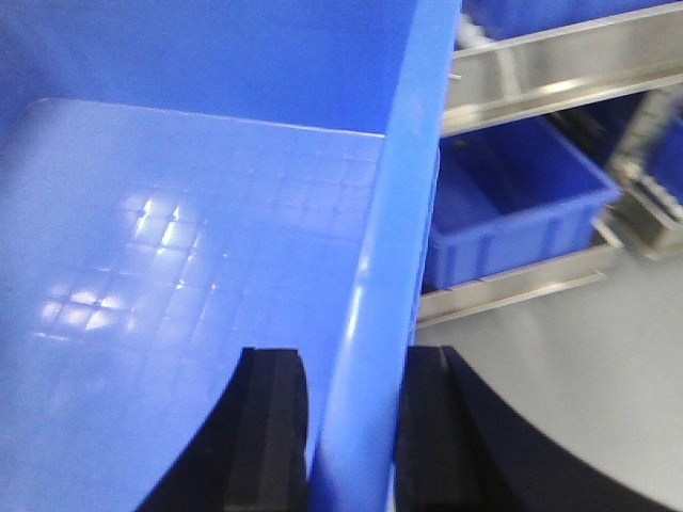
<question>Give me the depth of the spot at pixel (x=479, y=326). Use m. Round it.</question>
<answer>Around 1.12 meters</answer>
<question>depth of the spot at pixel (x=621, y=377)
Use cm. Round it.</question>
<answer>Around 103 centimeters</answer>
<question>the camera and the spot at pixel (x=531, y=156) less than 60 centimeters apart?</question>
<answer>No</answer>
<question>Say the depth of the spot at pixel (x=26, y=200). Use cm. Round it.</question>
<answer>Around 36 centimeters</answer>
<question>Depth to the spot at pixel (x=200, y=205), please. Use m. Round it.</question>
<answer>Around 0.34 meters</answer>
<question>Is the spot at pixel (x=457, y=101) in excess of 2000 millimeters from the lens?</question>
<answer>No</answer>
